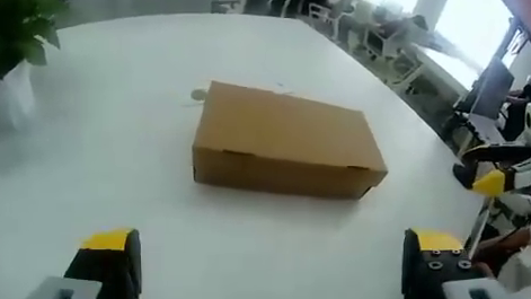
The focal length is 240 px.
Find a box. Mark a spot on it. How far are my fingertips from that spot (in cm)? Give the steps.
Where the fingertips would meet: at (262, 221), depth ≈ 12.4 cm
Box: at (260, 140), depth ≈ 32.9 cm
Ahead = object depth - fingertip depth = 32.9 - 12.4 = 20.5 cm
Right of the fingertips ≈ -0.5 cm
Down from the fingertips ≈ -3.6 cm
Total distance = √(ahead² + right² + down²) = √(20.5² + (-0.5)² + (-3.6)²) = 20.8 cm
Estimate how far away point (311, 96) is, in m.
0.622
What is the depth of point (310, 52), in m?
0.856
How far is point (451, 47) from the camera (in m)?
3.194
